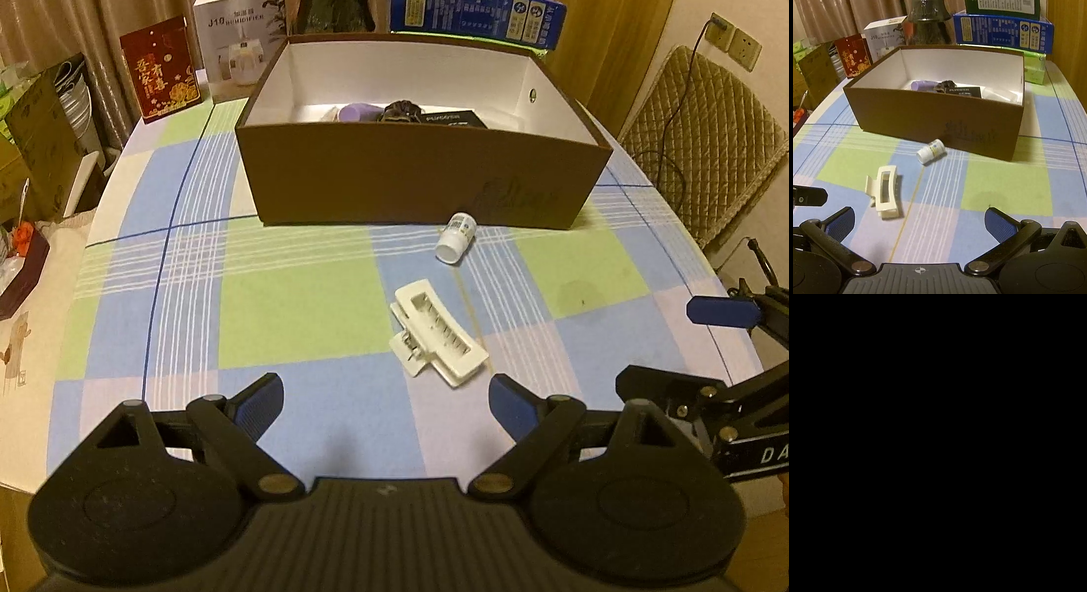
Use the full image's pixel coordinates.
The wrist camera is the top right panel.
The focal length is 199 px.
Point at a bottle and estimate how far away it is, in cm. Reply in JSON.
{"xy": [931, 152], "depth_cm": 34.1}
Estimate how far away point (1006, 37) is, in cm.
42.1
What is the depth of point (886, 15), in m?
1.228
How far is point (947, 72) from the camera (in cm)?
50.0
